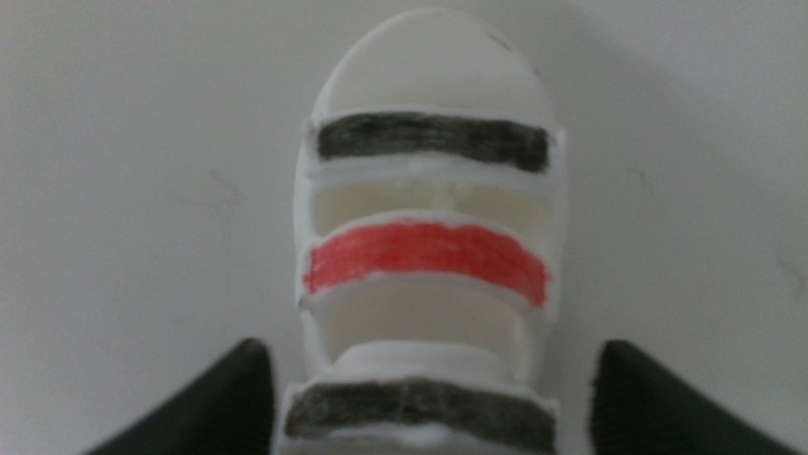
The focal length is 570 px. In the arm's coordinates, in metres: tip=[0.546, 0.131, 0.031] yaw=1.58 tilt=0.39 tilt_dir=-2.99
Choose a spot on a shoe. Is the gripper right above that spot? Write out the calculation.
Shoe: at (428, 254)
Spot straight below the gripper: (436, 378)
Gap right in the image ≈ -0.002 m
Gap up in the image ≈ 0.026 m
Image right, in the arm's axes = (cos(yaw), sin(yaw)) = (cos(1.58), sin(1.58)) = (-0.009, 1.000)
Image up, in the arm's axes = (-sin(yaw), cos(yaw)) = (-1.000, -0.009)
Move = gap right * image right + gap up * image up = -0.002 * (-0.009, 1.000) + 0.026 * (-1.000, -0.009) = (-0.026, -0.002) m
Target = tip + move = (0.546, 0.131) + (-0.026, -0.002) = (0.520, 0.129) m
Length of the move = sqrt((-0.026)^2 + (-0.002)^2) = 0.026 m
Lined up (within 0.02 m)? 0.026 >= 0.02, so no
